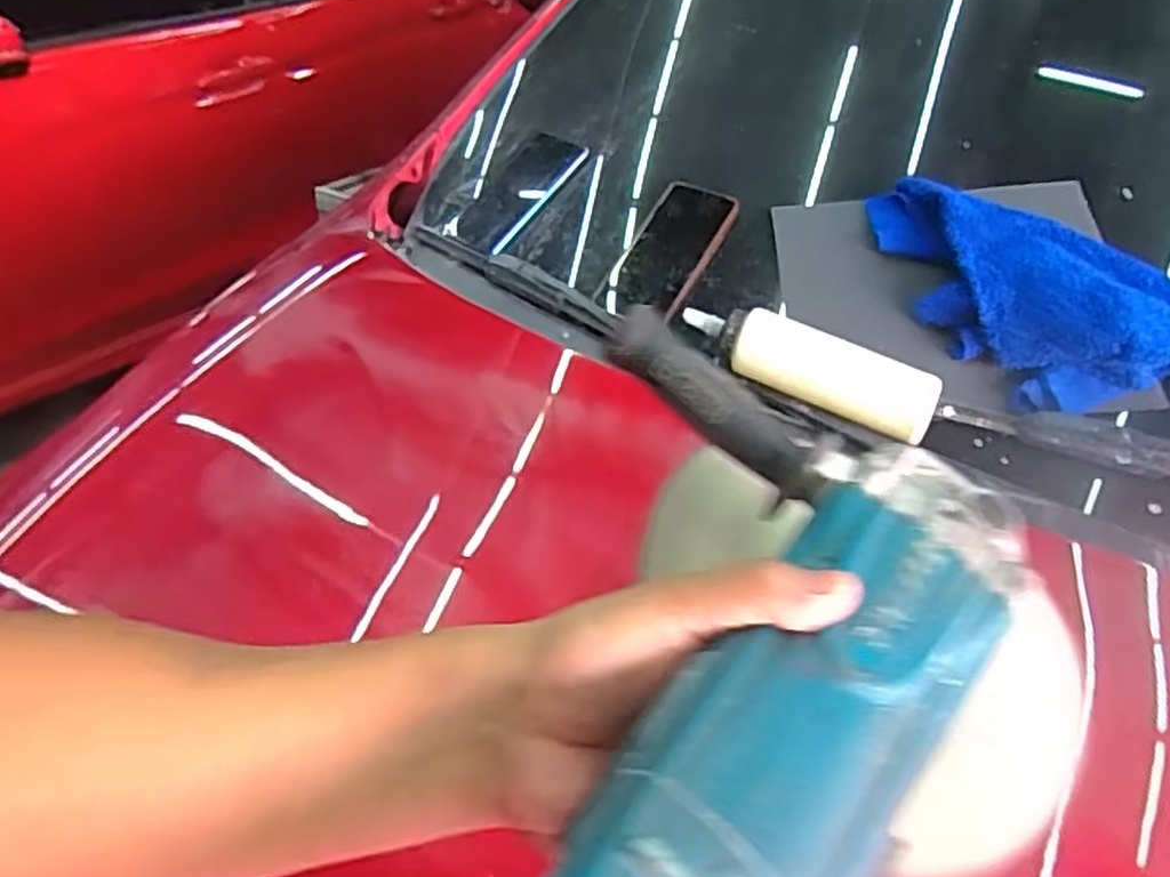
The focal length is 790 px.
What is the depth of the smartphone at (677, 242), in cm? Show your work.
Edge pixels: (697, 185), (618, 313)
True size parallel to the image plane ≈ 14.0 cm
Size in pixels = √((697 - 618)² + (313 - 185)²) = 150 px
Depth = focal length × true size / size in pixels = 790 × 14.0 / 150 = 73.7 cm
